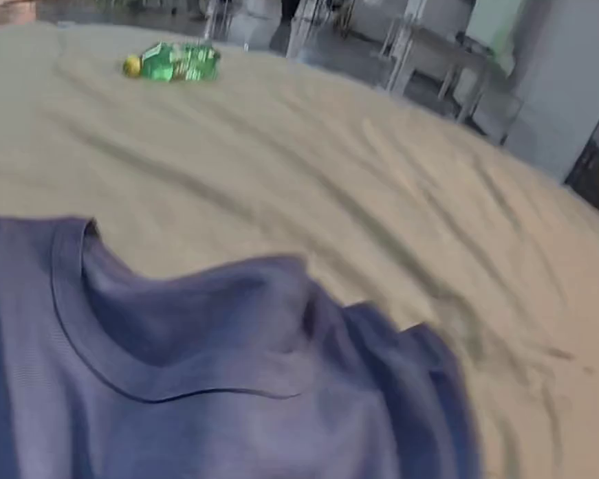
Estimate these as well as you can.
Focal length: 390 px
How much distance separates the camera from the spot at [302, 180]? Use m. Use a full sentence. From where the picture was taken, the spot at [302, 180] is about 0.366m away.
What distance is the spot at [14, 18] from the camera at? Use m. Use a full sentence. From the look of it, the spot at [14, 18] is 3.035m from the camera.
I want to know how far the spot at [176, 332] is from the camera. Use m. Use a full sentence. From where the picture was taken, the spot at [176, 332] is about 0.167m away.
